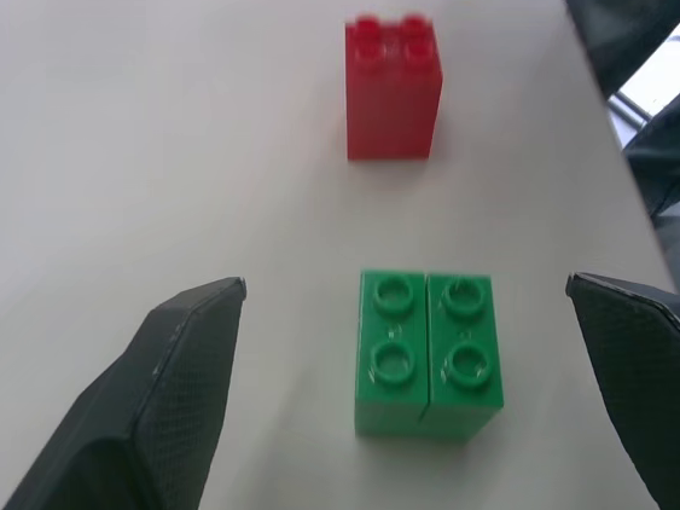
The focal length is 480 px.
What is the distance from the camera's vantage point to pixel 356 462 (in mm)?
128

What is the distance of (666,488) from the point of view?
69 millimetres

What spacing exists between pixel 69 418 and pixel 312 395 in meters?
0.084

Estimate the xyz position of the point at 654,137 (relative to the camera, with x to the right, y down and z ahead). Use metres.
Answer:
(0.598, -0.225, 0.880)

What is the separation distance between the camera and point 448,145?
0.638 ft

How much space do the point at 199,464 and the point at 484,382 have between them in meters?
0.062

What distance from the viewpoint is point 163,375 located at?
0.063 metres

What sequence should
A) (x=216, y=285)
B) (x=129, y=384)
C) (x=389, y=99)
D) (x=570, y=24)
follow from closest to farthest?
(x=129, y=384) < (x=216, y=285) < (x=389, y=99) < (x=570, y=24)

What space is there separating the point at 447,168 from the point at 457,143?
0.014 m

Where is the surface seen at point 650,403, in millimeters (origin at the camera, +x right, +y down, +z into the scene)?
(49, 24, 73)

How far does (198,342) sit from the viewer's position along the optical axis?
74mm

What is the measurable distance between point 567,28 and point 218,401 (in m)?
0.255

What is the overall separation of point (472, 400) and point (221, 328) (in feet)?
0.188

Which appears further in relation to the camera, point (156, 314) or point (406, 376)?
point (406, 376)

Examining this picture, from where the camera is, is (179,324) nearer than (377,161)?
Yes

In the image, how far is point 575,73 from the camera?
21.9 centimetres

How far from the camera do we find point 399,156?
0.628ft

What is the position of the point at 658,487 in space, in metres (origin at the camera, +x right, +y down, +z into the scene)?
(0.049, 0.036, 0.071)

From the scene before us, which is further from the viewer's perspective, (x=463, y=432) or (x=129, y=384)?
(x=463, y=432)

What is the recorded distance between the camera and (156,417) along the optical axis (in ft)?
0.199

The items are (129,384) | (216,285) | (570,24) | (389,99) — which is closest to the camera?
(129,384)

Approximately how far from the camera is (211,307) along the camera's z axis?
82 mm

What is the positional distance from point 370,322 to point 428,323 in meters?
0.014
